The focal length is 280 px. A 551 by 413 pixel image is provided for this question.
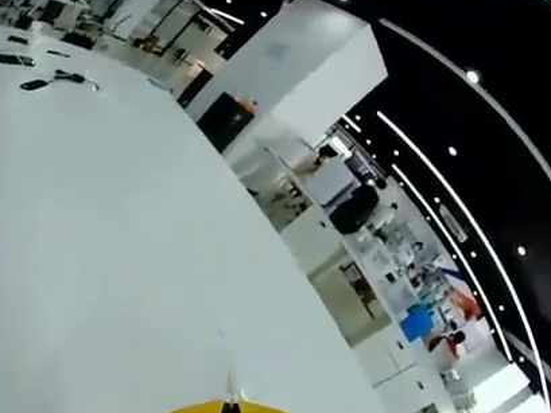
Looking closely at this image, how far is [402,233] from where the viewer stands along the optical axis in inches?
233.92

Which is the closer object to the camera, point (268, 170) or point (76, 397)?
point (76, 397)

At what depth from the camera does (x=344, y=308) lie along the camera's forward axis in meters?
3.805

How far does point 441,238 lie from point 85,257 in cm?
664.1

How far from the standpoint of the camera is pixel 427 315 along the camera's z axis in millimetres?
1973

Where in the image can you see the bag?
[229,380]

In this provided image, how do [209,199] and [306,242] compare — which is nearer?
[209,199]

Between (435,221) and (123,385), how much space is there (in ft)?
21.326

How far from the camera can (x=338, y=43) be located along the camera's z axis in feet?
7.645

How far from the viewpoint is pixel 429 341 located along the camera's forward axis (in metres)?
3.042

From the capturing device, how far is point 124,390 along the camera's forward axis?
10.54 inches

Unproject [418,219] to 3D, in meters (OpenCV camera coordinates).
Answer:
(3.221, 0.149, 5.858)

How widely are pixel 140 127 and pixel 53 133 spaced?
0.401 m

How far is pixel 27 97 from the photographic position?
20.42 inches

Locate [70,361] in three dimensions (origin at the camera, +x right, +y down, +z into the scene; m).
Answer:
(-0.245, 0.179, 0.239)

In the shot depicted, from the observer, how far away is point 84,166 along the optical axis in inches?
20.66

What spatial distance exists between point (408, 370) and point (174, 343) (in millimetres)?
2172

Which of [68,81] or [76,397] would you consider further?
[68,81]
